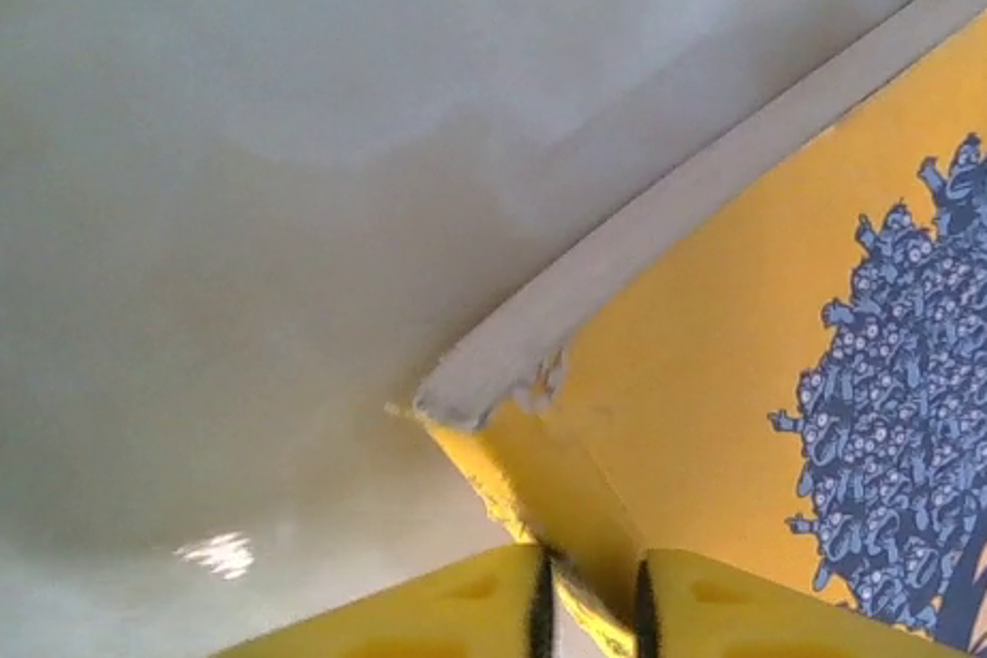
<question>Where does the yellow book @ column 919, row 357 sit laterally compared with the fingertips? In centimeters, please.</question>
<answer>Right 4.4 centimeters</answer>
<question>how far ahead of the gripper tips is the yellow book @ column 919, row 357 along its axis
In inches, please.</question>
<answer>Approximately 1.2 inches</answer>
